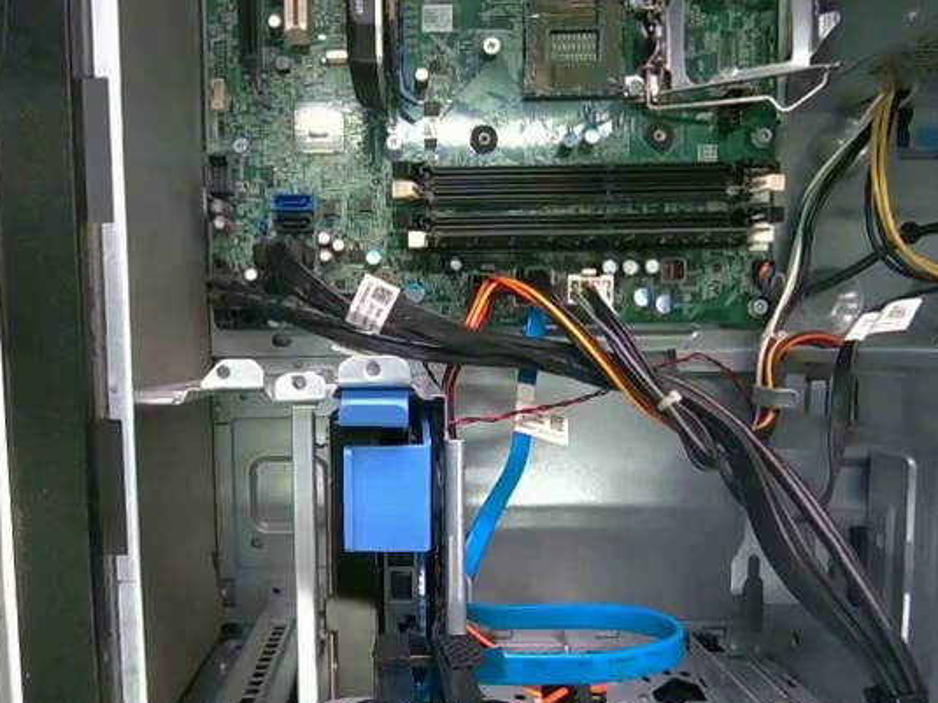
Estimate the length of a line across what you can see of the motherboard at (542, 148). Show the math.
True size: about 24.7 cm
Opposite edges: (207, 148), (775, 148)
Apparent size = 775 - 207 = 568 px
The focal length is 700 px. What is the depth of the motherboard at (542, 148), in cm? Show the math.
Depth = focal length * true size / apparent size = 700 * 24.7 / 568 = 30.4 cm
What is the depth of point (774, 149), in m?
0.298
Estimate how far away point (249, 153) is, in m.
0.305
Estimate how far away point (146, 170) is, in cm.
22.8
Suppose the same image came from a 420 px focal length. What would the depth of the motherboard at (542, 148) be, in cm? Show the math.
Depth = focal length * true size / apparent size = 420 * 24.7 / 568 = 18.3 cm
